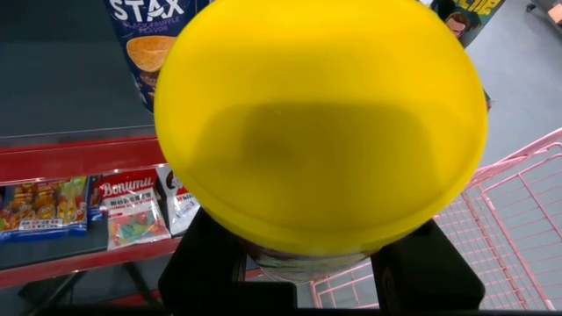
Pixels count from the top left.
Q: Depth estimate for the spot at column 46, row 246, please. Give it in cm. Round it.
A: ~61 centimetres
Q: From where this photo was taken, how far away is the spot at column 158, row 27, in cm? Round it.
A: ~22 centimetres
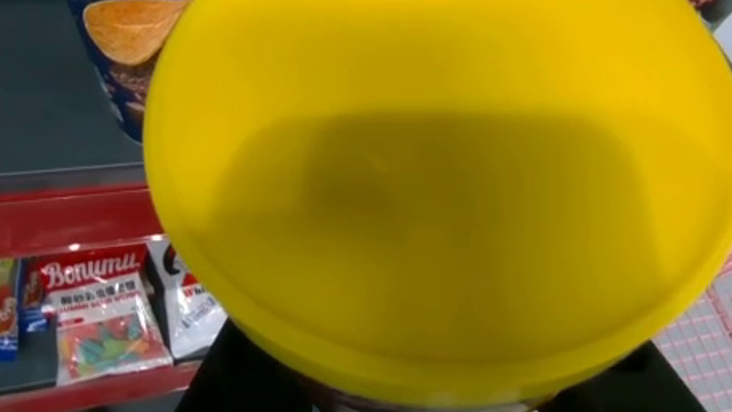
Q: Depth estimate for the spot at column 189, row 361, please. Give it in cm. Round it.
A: ~66 centimetres
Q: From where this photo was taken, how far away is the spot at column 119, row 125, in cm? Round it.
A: ~31 centimetres
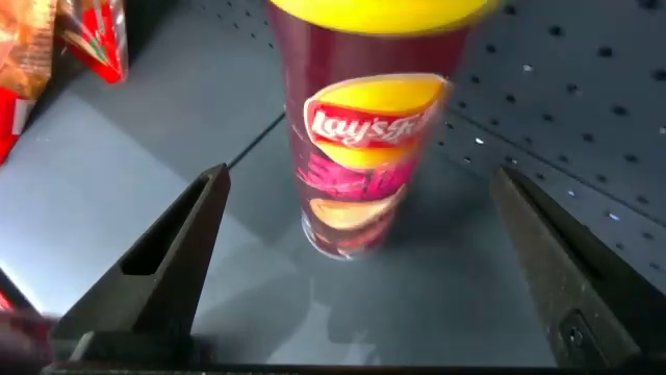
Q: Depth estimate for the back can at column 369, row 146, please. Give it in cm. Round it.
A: ~12 centimetres
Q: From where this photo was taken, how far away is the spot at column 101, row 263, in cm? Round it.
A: ~26 centimetres
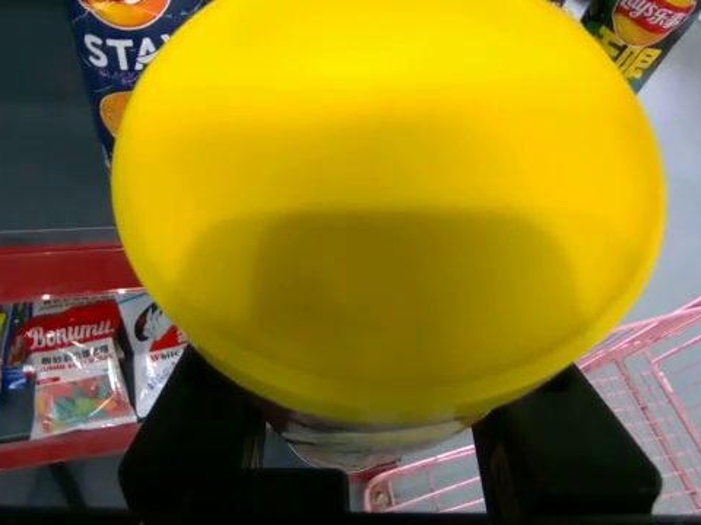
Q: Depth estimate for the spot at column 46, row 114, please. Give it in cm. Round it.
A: ~37 centimetres
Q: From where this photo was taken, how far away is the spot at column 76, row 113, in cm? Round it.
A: ~38 centimetres
